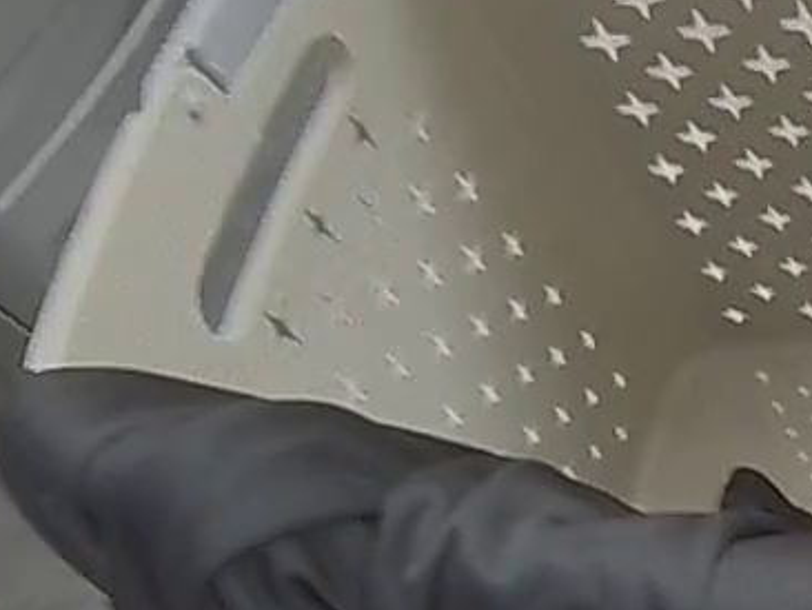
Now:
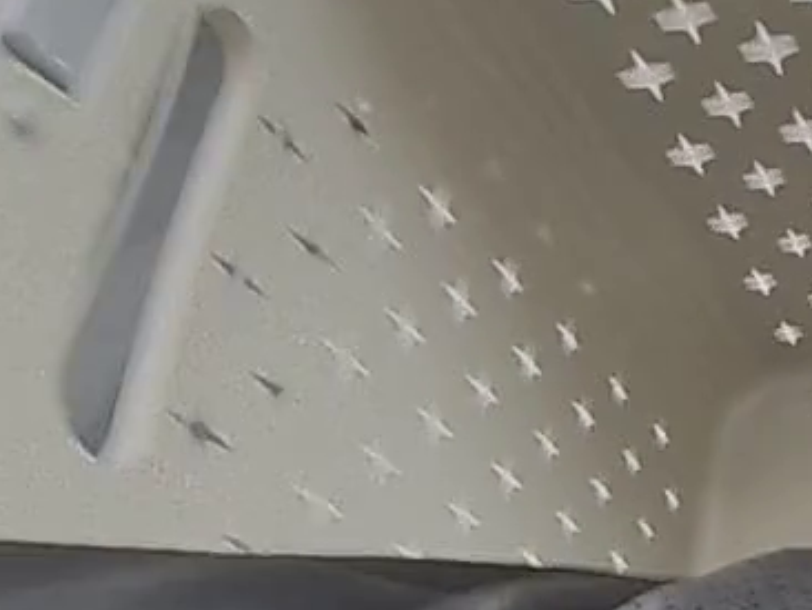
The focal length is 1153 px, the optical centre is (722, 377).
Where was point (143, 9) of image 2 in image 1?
[279, 36]
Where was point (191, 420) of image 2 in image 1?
[275, 318]
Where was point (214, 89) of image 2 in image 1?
[318, 93]
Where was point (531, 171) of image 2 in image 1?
[543, 167]
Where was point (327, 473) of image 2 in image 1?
[362, 366]
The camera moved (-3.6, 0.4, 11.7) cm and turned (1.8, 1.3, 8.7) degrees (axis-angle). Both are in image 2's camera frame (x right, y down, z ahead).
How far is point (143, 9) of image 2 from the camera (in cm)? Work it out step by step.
Same point in image 1: (279, 36)
Lens distortion: too large to triangulate
Estimated depth ≈ 23.0 cm
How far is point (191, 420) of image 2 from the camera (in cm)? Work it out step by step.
Same point in image 1: (275, 318)
Lens distortion: too large to triangulate
Estimated depth ≈ 23.7 cm
